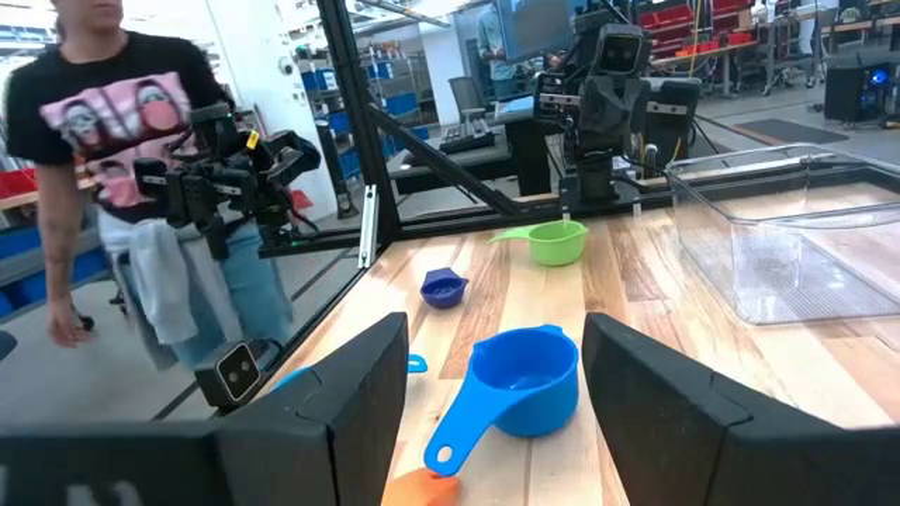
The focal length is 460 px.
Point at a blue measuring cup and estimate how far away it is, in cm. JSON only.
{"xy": [516, 395], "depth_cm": 28.5}
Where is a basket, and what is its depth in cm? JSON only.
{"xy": [810, 246], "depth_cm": 36.7}
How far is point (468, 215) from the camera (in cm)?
84.9
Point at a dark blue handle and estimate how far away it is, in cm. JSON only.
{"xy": [483, 402], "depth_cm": 28.6}
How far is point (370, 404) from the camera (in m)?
0.074
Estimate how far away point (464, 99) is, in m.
3.397
